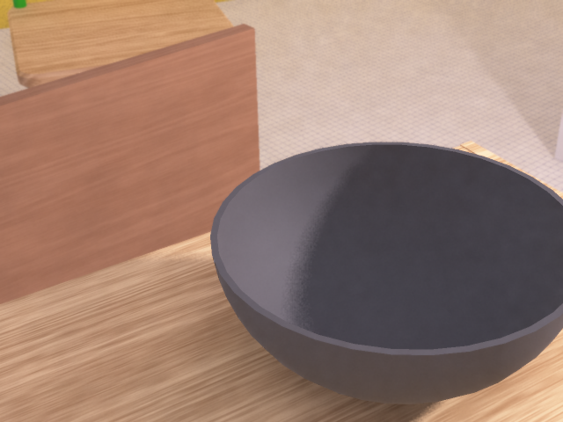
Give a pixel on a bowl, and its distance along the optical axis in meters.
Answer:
(394,268), 0.441 meters

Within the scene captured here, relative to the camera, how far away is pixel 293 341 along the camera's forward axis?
12.76 inches

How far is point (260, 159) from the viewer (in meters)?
2.253

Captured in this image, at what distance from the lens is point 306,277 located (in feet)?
1.408

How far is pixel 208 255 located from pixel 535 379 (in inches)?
7.06

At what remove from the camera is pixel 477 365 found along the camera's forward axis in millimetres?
316

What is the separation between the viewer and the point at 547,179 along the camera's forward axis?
2.139 meters

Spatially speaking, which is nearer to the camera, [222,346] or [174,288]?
[222,346]

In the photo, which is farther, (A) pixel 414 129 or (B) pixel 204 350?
(A) pixel 414 129

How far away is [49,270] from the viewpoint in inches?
37.04

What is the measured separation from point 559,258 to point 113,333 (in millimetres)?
208

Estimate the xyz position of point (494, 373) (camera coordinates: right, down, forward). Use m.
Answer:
(0.079, 0.060, 0.325)

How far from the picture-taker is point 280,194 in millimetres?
429

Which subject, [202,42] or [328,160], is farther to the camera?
[202,42]

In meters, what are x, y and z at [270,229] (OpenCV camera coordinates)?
(-0.005, 0.009, 0.425)

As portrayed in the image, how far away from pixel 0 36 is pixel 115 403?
2890 millimetres

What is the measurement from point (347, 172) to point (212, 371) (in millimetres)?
123

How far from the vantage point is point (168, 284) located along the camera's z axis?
446 millimetres
